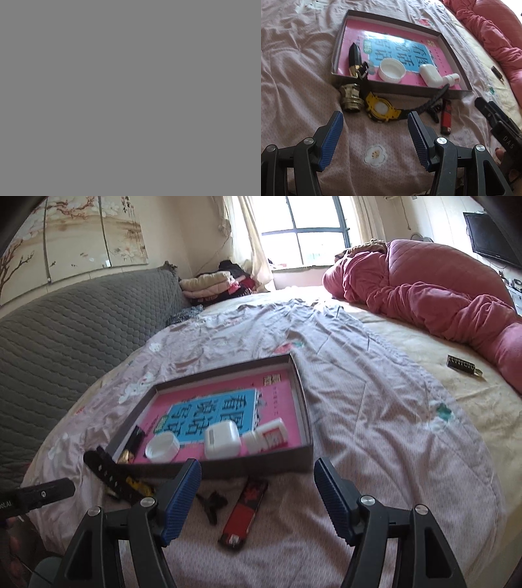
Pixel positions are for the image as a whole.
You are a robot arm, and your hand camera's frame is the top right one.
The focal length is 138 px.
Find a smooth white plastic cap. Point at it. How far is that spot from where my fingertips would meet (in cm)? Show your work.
Where the fingertips would meet: at (376, 113), depth ≈ 13.1 cm
Smooth white plastic cap: at (391, 70), depth ≈ 25.0 cm
Forward = object depth - fingertip depth = 25.0 - 13.1 = 11.9 cm
Right of the fingertips ≈ 2.7 cm
Down from the fingertips ≈ -4.9 cm
Total distance = √(forward² + right² + down²) = √(11.9² + 2.7² + (-4.9)²) = 13.1 cm
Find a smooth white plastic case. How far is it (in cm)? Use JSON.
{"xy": [431, 75], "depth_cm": 26.3}
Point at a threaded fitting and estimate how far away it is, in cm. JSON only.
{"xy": [351, 98], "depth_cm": 19.1}
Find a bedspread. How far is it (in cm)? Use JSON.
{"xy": [274, 68], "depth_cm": 19.8}
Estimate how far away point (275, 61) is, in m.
0.205
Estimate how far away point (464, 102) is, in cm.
28.0
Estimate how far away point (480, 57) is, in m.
0.511
